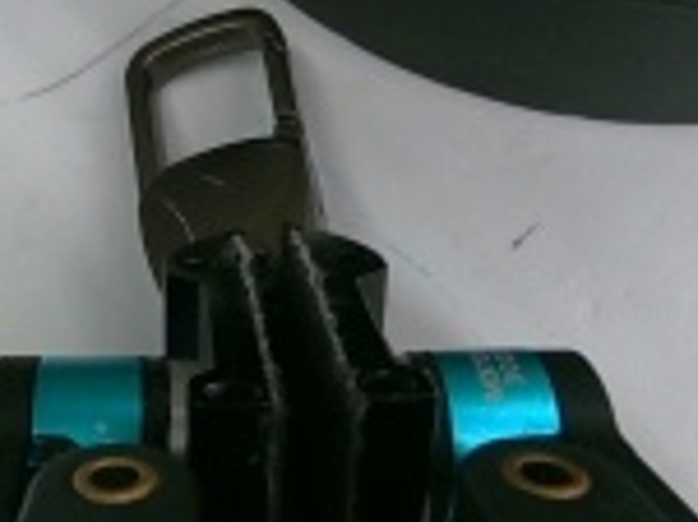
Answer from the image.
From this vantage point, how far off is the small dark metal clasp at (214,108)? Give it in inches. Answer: 5.3 inches
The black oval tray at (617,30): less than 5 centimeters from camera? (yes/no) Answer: no
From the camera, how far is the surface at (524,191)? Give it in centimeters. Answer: 13.4 centimeters
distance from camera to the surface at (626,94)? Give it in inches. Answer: 5.1 inches
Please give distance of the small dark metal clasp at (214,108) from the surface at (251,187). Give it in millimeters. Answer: 33 millimeters
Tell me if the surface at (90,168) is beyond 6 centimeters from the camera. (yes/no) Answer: yes
